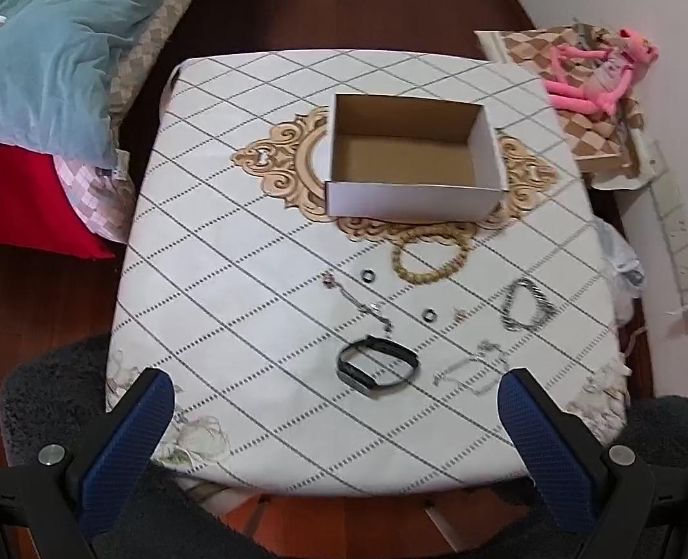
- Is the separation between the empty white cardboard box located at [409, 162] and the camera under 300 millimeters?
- No.
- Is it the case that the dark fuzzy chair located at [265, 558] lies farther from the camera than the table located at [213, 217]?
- No.
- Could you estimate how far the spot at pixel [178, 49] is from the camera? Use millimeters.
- ~1141 millimeters.
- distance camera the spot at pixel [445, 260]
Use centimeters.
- ~41.2 centimeters.
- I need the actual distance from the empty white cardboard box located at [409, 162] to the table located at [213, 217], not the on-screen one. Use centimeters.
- ~23.6 centimeters.
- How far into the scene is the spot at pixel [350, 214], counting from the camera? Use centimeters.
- ~41.9 centimeters.
